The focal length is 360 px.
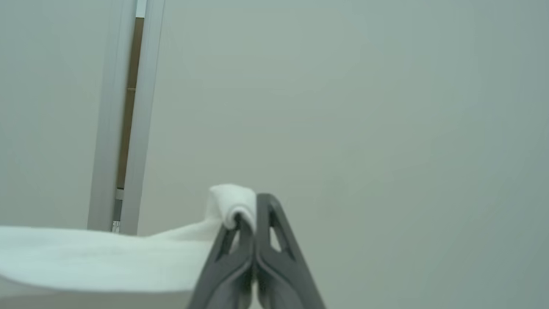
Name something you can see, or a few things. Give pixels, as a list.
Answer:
- white sleeve [30, 296]

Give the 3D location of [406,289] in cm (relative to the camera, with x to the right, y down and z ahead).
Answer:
(21.9, 22.4, 60.3)

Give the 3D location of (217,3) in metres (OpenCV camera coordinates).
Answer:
(-0.095, -0.250, 0.611)

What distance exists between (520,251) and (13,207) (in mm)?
848

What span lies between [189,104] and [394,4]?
0.379 m

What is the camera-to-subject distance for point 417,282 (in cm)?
60.5

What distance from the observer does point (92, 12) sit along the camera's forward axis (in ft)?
1.938

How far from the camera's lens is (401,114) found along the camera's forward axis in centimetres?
62.2

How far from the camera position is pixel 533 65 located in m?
0.646

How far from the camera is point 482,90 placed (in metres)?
0.635

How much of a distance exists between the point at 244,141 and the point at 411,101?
283 mm

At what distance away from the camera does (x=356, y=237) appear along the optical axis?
0.601 meters

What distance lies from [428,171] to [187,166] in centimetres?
39.6

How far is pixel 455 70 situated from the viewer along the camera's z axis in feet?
2.080

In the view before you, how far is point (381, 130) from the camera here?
2.025 ft
